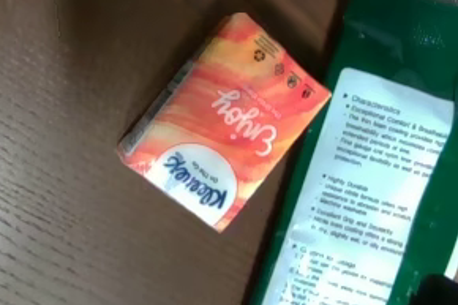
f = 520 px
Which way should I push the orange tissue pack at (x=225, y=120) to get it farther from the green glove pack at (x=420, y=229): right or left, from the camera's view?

left

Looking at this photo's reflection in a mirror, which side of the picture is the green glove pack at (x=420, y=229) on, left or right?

left

